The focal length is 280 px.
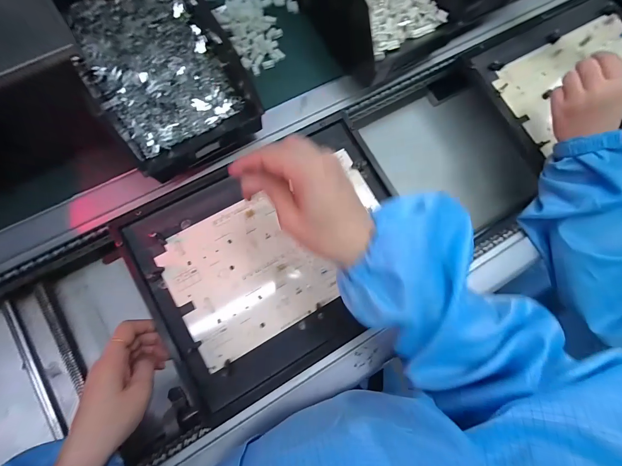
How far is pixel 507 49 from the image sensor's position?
43.7cm

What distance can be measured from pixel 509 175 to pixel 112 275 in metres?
0.67

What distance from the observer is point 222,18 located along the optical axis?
1.247 ft

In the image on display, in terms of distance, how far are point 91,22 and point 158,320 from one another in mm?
337

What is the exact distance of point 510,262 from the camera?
377 mm

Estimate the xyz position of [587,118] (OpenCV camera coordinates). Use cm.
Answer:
(32.5, -13.4, 32.7)

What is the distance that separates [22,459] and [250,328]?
0.23 meters

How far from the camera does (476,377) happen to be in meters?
0.24

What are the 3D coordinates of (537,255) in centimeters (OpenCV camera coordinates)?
(31.0, 3.1, 38.1)

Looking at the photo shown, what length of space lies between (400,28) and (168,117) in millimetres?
329

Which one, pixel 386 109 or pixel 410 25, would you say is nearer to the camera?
pixel 410 25

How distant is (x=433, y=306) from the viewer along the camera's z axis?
8.80 inches

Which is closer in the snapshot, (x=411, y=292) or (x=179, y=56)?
(x=411, y=292)

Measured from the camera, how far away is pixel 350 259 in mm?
210

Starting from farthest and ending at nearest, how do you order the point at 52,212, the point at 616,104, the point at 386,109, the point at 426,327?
the point at 386,109 → the point at 52,212 → the point at 616,104 → the point at 426,327

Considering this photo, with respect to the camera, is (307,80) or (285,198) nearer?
(285,198)

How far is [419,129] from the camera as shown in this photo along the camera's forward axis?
538 mm

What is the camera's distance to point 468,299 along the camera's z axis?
0.768 feet

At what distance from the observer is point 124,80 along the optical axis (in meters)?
0.31

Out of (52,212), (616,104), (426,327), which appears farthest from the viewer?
(52,212)

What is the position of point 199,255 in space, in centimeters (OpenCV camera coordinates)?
(-14.1, 2.9, 35.2)
